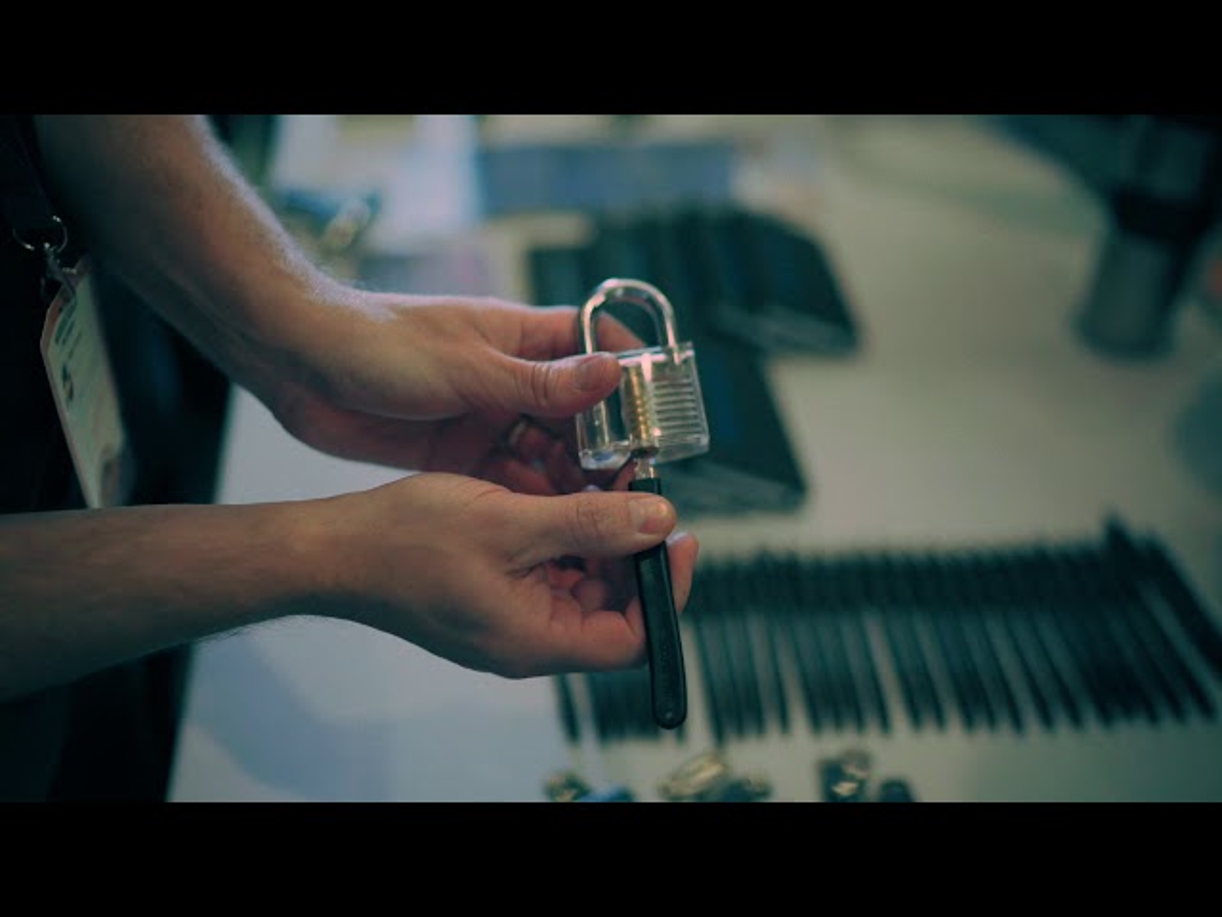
Operator: Where along the depth axis is the name badge, counting from the camera in inches?
Robot: 22.1 inches
Operator: How long is the name badge from one end to the other in inches?
Robot: 3.9 inches
